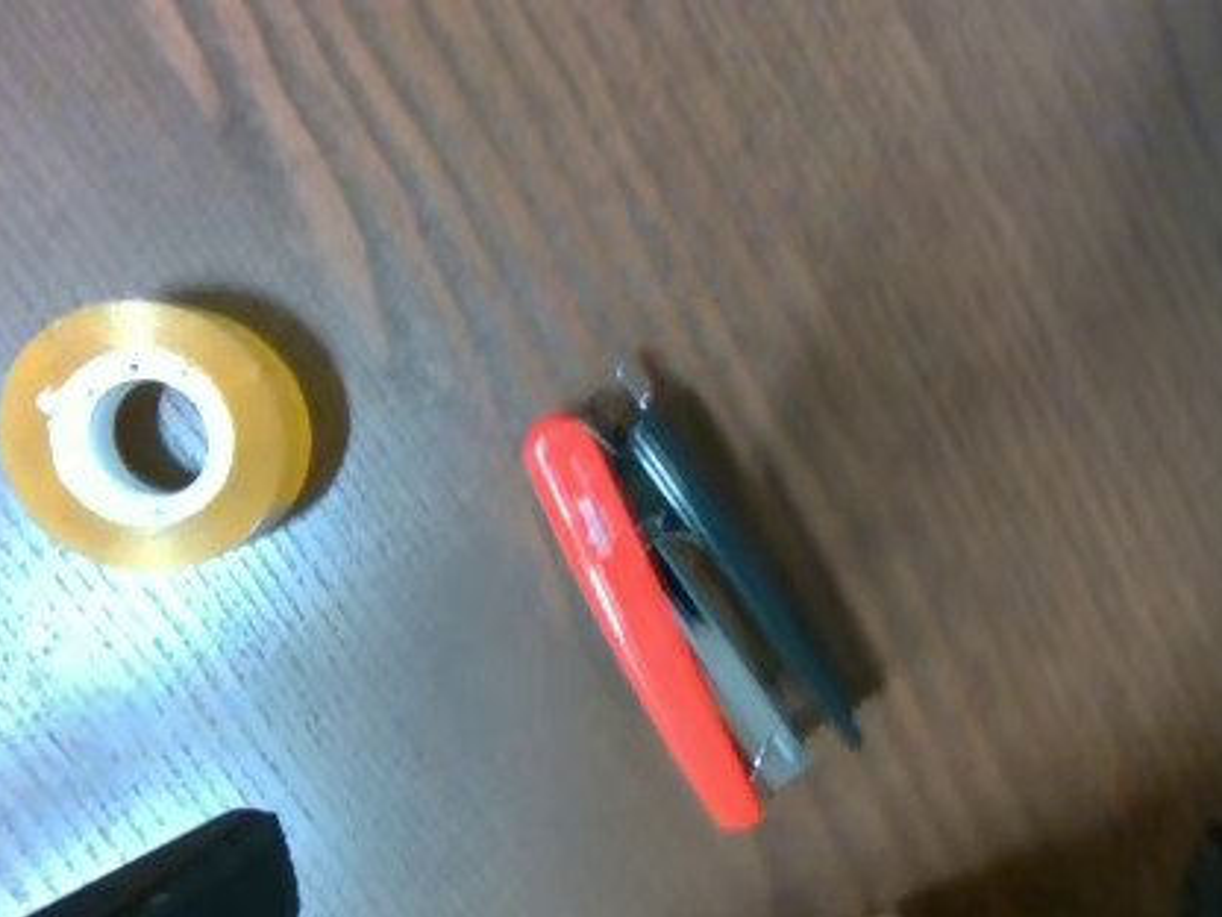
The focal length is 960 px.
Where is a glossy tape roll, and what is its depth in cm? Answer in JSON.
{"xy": [121, 348], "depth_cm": 19.0}
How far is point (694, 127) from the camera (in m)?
0.213
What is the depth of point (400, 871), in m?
0.232
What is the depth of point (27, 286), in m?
0.203
